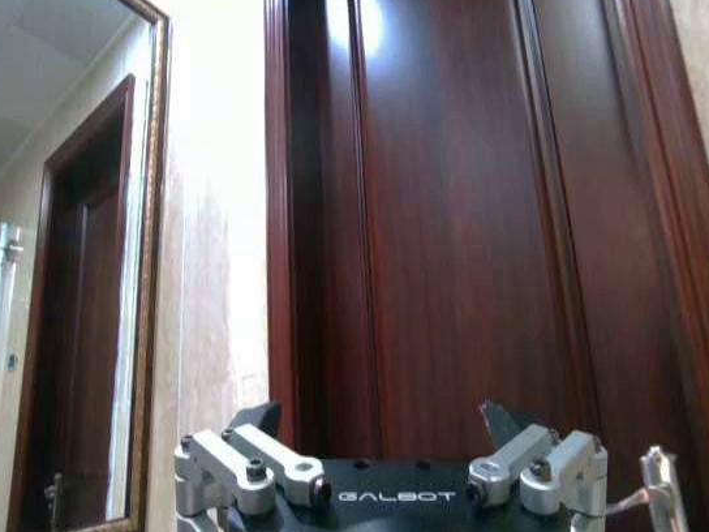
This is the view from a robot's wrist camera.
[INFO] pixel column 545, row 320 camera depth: 74 centimeters
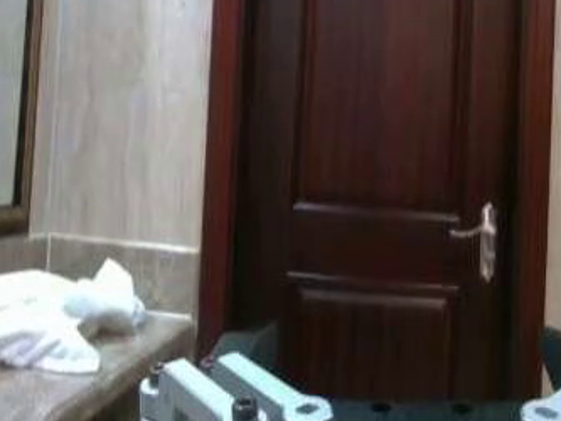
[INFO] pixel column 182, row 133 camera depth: 139 centimeters
